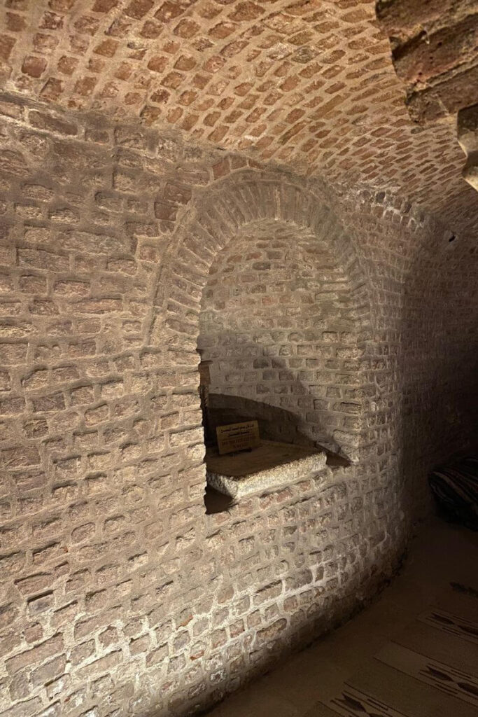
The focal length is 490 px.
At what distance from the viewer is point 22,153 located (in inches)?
88.7

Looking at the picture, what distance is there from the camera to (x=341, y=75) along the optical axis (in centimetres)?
272

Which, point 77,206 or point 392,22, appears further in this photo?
point 77,206

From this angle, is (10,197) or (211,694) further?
(211,694)

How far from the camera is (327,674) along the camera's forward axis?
345 cm

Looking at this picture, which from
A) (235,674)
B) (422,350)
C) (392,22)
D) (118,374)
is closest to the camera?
(392,22)

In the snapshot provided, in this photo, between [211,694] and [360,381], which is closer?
[211,694]

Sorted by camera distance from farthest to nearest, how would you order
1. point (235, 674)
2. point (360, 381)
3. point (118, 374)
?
1. point (360, 381)
2. point (235, 674)
3. point (118, 374)

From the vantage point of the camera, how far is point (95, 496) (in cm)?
255

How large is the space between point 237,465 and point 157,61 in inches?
107

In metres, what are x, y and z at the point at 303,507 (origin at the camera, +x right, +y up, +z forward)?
(0.50, -1.15, 3.79)

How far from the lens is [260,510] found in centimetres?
346

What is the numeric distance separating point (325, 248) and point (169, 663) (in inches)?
122

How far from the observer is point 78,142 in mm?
2439

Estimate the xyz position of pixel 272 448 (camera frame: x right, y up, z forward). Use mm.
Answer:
(301, -806, 4379)

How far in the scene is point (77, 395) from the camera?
2475mm

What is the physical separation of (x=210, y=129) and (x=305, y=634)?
366 cm

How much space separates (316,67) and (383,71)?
1.31 ft

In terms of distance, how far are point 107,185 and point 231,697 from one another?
326 cm

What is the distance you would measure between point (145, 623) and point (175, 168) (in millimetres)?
2604

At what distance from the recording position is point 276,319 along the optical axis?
4547 mm

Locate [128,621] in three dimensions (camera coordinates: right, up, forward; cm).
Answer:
(-61, -144, 267)

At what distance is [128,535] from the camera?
105 inches
